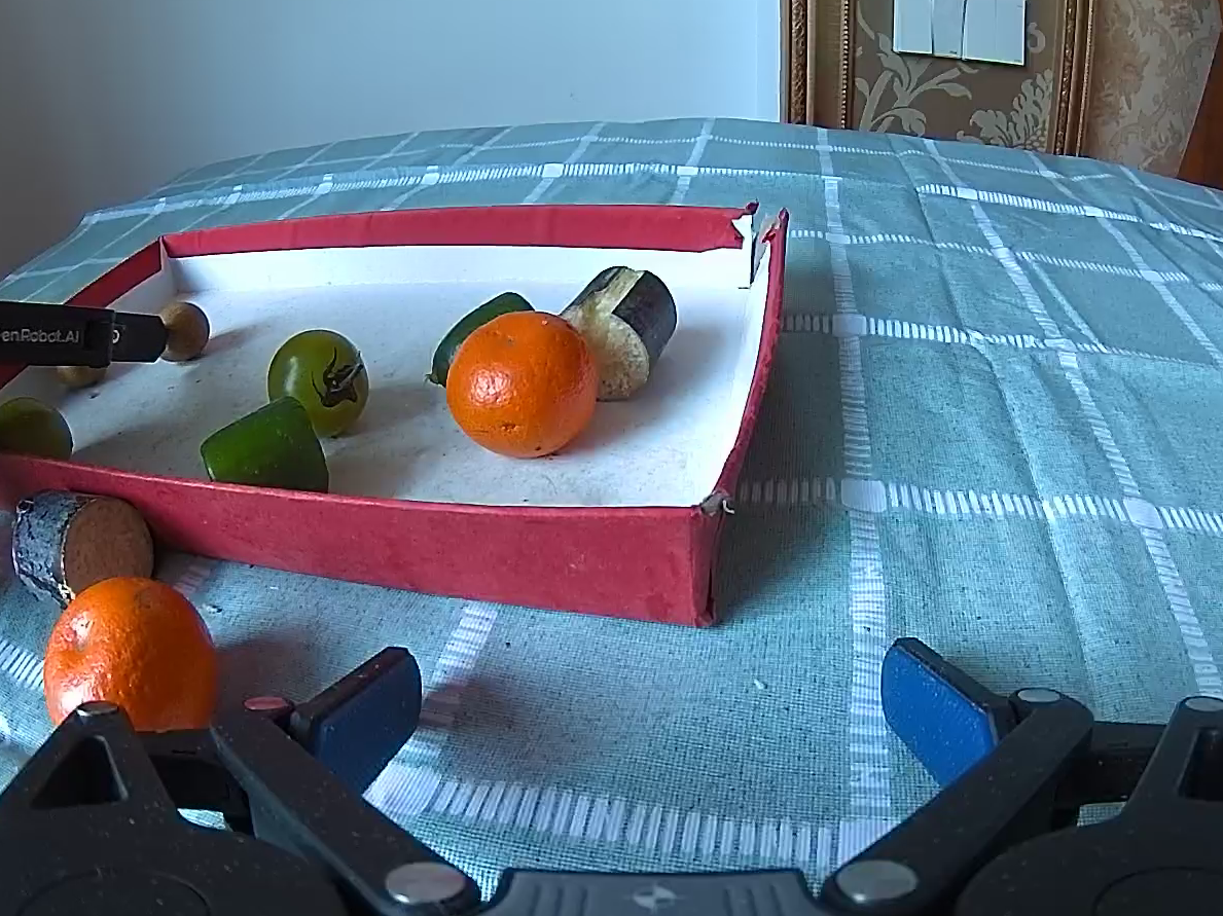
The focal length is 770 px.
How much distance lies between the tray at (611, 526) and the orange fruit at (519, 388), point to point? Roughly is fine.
7 cm
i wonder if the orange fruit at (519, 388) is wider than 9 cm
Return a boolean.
false
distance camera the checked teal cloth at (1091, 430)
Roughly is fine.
23 cm
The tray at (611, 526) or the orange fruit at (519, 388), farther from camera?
the orange fruit
